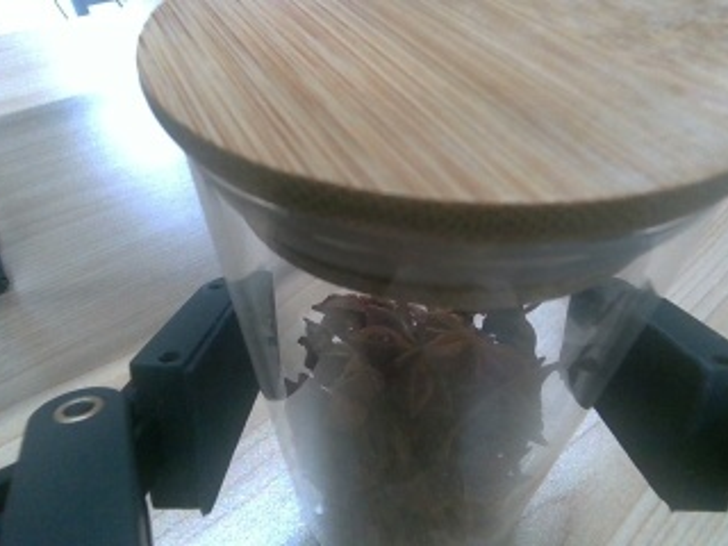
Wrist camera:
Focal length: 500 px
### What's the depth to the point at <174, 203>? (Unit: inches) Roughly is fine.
The camera is 9 inches from the point at <174, 203>.

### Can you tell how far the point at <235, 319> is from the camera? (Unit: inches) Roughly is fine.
The point at <235, 319> sits about 3 inches away.

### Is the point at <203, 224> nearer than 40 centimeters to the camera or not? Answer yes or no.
Yes.

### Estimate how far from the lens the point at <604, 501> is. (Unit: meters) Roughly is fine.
It's about 0.13 meters away.

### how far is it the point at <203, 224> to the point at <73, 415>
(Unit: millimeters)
About 163 millimeters.

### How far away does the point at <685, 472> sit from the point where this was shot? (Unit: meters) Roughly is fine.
About 0.07 meters.

